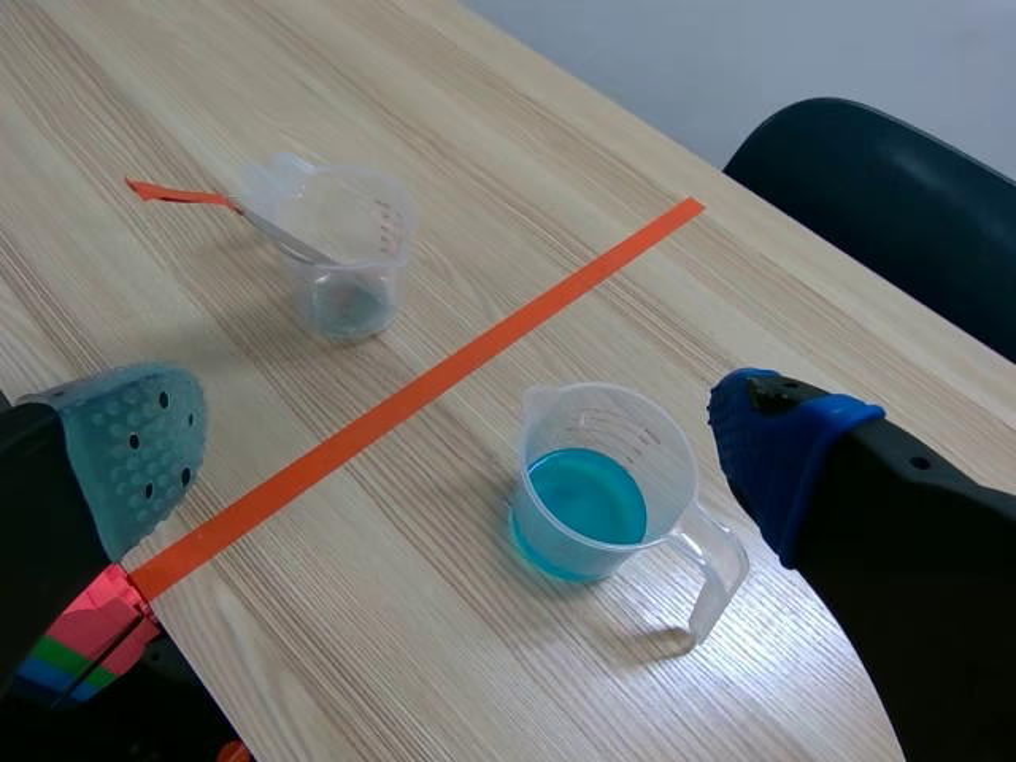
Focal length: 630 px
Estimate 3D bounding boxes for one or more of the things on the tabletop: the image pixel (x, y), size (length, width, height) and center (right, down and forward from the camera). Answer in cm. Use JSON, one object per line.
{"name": "clear plastic measuring cup", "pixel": [608, 477], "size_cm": [13.1, 9.3, 8.6], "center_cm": [6.1, 7.1, 35.0]}
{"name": "clear plastic measuring cup", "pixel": [361, 223], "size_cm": [20.5, 8.4, 8.3], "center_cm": [-13.7, -12.7, 45.3]}

